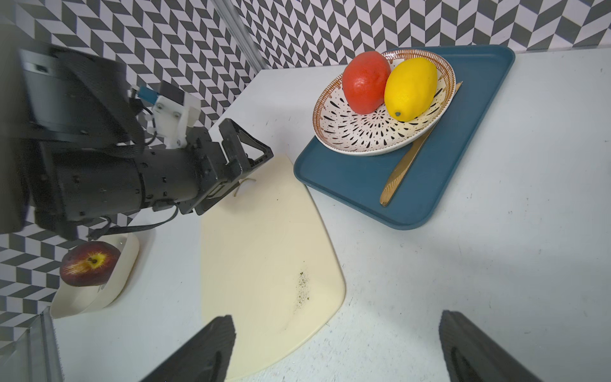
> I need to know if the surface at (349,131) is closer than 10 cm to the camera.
Nope
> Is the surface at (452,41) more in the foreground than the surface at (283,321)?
Nope
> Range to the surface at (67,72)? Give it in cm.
14.9 cm
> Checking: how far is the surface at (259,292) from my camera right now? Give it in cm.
26.3 cm
